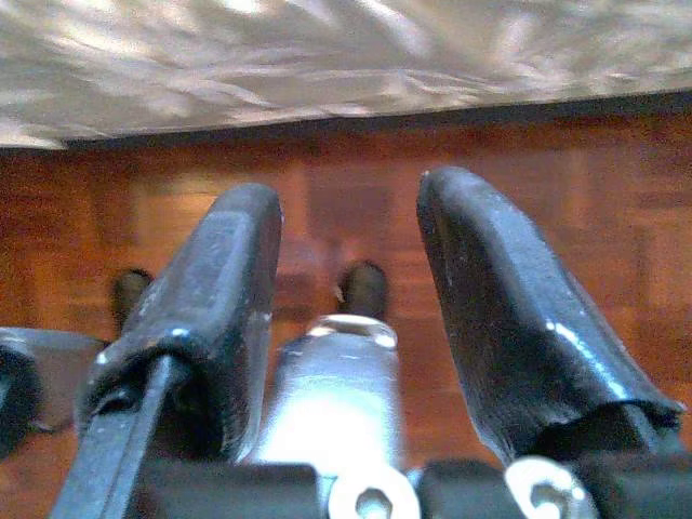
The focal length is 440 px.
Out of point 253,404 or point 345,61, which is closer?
point 253,404

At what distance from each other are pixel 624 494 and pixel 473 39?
0.379 m

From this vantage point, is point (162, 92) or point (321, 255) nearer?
point (162, 92)

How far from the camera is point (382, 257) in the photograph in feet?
2.232

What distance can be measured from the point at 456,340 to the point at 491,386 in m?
0.013

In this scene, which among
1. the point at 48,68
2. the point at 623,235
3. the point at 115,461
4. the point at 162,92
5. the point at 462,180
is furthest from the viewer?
the point at 623,235

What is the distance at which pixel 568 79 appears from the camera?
465 mm

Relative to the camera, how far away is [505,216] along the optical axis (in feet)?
0.228

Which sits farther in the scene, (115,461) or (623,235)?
(623,235)

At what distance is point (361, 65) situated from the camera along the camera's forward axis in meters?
0.382

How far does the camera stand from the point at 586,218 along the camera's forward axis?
668mm

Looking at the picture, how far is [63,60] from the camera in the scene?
0.329 meters

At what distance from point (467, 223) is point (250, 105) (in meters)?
0.426

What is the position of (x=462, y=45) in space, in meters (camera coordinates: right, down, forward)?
(0.103, -0.178, 0.365)

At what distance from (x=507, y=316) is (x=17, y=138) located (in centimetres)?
60.0

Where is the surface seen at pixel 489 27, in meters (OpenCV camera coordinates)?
(0.119, -0.181, 0.341)

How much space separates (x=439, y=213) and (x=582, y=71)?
0.471 m

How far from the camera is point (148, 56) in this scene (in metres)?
0.335

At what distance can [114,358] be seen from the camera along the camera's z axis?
0.061m

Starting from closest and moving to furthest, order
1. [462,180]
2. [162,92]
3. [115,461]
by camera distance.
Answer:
[115,461], [462,180], [162,92]

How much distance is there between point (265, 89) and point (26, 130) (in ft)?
0.889

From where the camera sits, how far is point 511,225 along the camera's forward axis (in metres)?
0.068

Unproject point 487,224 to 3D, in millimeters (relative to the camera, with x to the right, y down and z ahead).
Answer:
(23, -5, 68)
